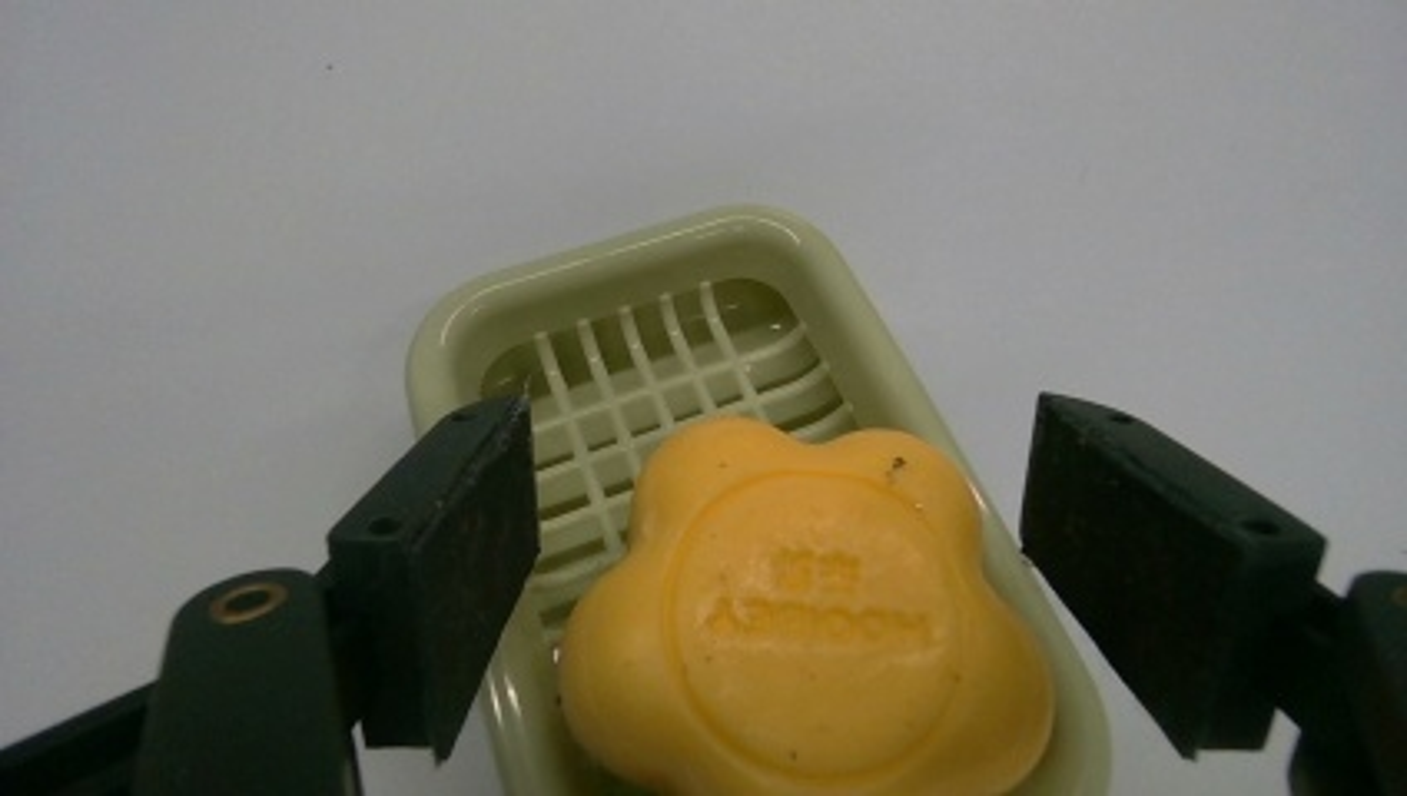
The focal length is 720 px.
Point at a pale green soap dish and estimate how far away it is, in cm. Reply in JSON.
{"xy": [695, 320], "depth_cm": 15.0}
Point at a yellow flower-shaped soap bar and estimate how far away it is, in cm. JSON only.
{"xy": [804, 655], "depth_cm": 8.6}
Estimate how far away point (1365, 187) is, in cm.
19.5
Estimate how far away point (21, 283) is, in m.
0.17
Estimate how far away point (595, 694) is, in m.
0.09
